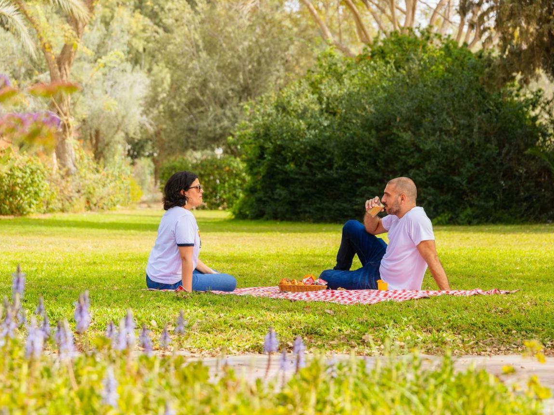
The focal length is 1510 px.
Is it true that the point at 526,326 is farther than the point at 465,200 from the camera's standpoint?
No

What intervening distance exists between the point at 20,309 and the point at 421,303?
18.2 feet

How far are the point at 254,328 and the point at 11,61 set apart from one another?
55.5 metres

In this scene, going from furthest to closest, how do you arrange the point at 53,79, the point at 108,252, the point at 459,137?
1. the point at 53,79
2. the point at 459,137
3. the point at 108,252

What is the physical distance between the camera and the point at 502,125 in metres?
40.4

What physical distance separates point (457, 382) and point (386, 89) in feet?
124

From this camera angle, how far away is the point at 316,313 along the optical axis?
12172 mm

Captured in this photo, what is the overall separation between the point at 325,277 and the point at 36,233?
728 inches

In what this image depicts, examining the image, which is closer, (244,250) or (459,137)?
(244,250)

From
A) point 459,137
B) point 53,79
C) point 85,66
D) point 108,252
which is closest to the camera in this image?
point 108,252

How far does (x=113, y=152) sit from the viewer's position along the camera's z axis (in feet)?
262

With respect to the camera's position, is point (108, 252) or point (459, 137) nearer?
point (108, 252)

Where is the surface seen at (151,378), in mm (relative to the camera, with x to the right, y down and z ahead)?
(-468, 640, 5625)

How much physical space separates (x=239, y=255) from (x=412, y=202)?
11.2 meters

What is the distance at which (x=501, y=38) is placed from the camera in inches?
1551

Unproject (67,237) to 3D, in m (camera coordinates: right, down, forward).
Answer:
(-4.36, 0.62, 31.33)

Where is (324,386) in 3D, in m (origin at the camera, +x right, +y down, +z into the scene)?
(0.18, 0.69, 5.83)

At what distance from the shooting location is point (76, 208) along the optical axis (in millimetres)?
52596

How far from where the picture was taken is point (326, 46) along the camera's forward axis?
74.7m

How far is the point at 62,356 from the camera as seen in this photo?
8657 mm

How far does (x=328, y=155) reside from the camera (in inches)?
1726

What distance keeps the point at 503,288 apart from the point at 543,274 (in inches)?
94.0

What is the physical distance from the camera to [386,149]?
4172 centimetres
